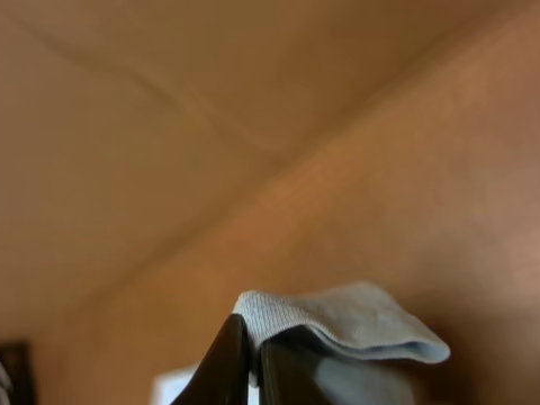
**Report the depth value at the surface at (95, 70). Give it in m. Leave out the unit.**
0.199

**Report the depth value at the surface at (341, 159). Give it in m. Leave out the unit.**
0.266

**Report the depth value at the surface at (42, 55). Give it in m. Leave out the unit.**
0.182

